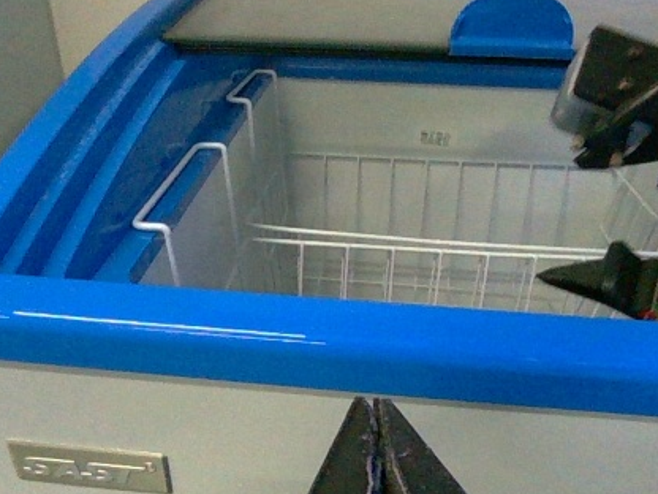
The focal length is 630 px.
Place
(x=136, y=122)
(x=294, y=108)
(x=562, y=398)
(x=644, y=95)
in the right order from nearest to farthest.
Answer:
1. (x=562, y=398)
2. (x=644, y=95)
3. (x=136, y=122)
4. (x=294, y=108)

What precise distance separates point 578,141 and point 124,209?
0.798 feet

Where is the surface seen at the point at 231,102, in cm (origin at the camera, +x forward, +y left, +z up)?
(55.1, 8.4, 12.4)

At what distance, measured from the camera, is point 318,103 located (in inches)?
27.87

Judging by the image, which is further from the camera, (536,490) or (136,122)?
(136,122)

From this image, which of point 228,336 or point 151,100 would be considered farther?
point 151,100

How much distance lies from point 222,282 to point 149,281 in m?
0.141

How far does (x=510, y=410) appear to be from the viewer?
227 millimetres

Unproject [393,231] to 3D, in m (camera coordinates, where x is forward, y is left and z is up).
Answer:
(0.778, -0.078, 0.018)

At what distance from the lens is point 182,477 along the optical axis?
25.9cm

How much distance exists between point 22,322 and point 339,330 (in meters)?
0.117

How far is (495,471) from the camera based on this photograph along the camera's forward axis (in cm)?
24.1

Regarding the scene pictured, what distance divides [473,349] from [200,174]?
263 mm

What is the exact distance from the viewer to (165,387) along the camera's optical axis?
0.237 meters

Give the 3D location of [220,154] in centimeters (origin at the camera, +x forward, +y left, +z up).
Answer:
(47.2, 8.1, 6.8)

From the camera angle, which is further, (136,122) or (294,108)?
(294,108)

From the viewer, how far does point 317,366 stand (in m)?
0.223

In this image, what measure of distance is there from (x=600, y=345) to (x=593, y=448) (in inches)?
1.71

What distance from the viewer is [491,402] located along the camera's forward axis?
226 millimetres

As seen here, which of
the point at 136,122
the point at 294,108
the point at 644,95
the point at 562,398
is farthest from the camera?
the point at 294,108

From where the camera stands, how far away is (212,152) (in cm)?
46.0

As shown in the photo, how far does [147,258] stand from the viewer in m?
0.332

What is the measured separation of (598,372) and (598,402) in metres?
0.013
